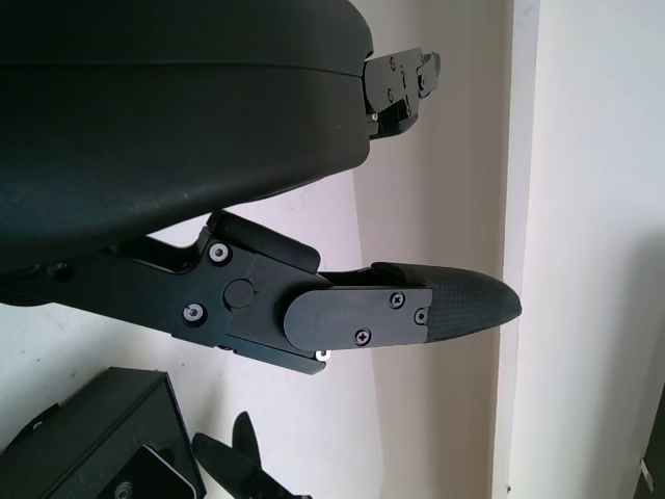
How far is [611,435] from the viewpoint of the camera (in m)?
0.608

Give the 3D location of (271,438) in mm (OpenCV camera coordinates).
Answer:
(-48, 153, 323)

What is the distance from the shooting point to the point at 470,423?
0.633 metres

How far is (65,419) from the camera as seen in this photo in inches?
6.07

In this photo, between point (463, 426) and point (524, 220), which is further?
point (463, 426)

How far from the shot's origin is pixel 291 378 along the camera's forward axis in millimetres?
349

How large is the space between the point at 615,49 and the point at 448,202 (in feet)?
0.718

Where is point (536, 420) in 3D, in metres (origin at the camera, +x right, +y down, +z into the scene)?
(0.316, 0.270, 0.624)

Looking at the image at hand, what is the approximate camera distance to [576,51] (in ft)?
1.338

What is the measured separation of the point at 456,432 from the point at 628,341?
28.2cm

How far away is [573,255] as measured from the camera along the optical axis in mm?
498

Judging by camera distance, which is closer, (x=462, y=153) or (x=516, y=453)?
(x=462, y=153)

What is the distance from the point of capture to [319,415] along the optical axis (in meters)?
0.408

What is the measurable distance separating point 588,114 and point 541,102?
0.166 feet

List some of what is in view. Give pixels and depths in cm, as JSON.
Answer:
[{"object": "box", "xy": [83, 437], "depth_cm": 14.5}]

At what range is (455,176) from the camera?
469 millimetres

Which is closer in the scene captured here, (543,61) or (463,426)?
(543,61)

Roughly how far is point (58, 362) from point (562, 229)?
51.0 cm
